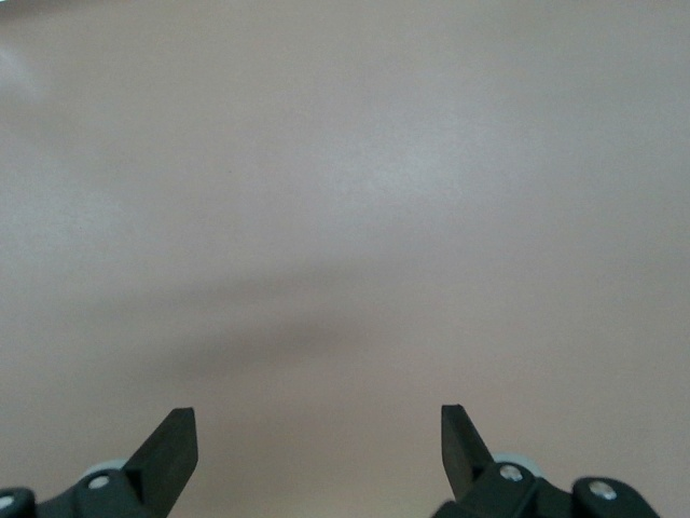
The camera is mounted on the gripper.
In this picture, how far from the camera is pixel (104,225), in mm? Depth: 628 mm.
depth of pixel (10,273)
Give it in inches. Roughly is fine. About 25 in from the camera.
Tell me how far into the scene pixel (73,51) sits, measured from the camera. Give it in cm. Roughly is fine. 60 cm from the camera.
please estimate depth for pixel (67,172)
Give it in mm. That's 619 mm.
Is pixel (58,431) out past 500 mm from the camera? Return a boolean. True
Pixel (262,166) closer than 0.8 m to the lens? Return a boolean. True
